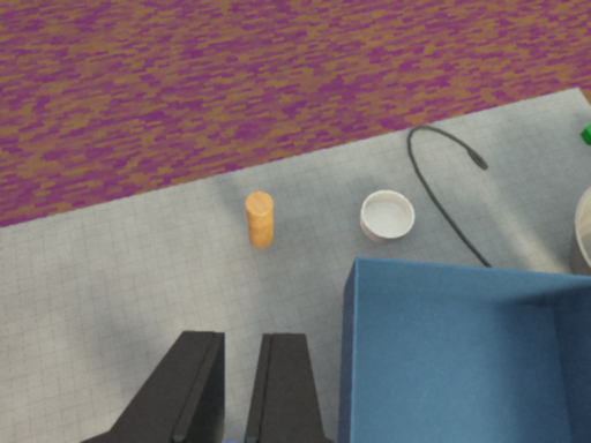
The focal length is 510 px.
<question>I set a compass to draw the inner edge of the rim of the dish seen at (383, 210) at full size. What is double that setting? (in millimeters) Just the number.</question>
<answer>51</answer>
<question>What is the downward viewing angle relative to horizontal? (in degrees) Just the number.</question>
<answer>64</answer>
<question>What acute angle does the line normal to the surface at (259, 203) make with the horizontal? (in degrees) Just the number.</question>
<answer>90</answer>
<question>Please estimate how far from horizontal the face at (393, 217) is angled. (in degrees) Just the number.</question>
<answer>0</answer>
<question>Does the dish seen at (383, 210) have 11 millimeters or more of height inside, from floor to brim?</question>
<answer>yes</answer>
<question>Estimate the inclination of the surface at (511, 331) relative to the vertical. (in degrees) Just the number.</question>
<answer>90</answer>
